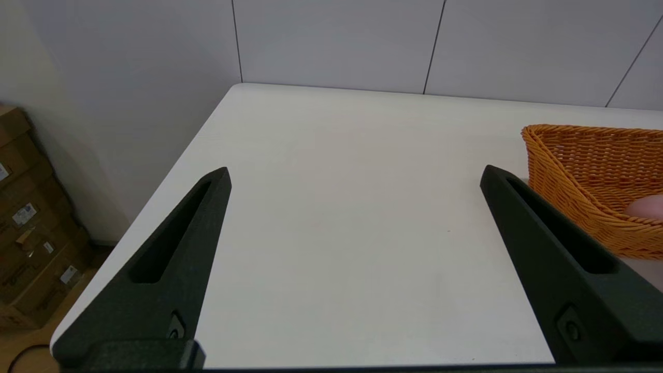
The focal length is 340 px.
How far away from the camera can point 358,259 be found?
368mm

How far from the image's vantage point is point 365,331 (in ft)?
1.005

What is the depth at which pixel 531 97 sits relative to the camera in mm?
718

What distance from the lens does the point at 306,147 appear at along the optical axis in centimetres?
52.5

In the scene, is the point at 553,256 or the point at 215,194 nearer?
the point at 553,256

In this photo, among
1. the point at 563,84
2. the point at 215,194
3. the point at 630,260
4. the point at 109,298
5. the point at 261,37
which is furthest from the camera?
the point at 563,84

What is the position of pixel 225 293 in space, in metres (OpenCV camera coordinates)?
(-0.108, 0.100, 0.323)

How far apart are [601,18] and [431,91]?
0.321 metres

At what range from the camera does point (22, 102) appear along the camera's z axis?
0.739 meters

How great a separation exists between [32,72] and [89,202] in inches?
14.85

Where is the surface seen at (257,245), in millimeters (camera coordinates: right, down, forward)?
(-88, 61, 371)

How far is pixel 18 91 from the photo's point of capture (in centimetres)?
72.1

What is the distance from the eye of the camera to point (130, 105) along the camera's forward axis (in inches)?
28.39

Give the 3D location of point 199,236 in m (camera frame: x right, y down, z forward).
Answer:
(-0.038, 0.013, 0.093)

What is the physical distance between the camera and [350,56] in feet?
2.156

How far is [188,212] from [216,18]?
0.627 m

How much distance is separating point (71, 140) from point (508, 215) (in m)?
0.989

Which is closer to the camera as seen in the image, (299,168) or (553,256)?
(553,256)

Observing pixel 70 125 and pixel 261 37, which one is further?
pixel 70 125

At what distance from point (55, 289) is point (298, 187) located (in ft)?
3.000

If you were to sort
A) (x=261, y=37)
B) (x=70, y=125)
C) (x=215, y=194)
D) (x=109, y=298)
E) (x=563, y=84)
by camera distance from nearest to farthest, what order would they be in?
1. (x=109, y=298)
2. (x=215, y=194)
3. (x=261, y=37)
4. (x=563, y=84)
5. (x=70, y=125)

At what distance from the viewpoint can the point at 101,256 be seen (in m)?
1.059

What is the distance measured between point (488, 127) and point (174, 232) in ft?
2.102
